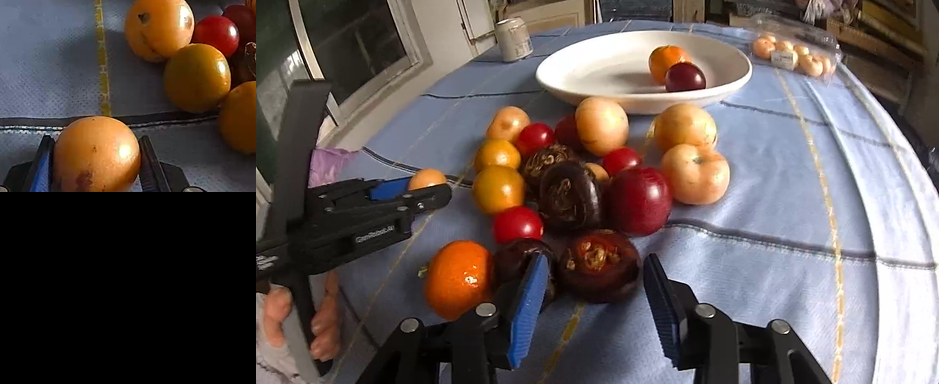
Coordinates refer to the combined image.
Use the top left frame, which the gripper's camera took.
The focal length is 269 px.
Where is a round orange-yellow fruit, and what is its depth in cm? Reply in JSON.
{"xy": [97, 162], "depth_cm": 9.9}
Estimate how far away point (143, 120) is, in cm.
14.6
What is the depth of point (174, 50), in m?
0.147
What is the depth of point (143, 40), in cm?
15.3
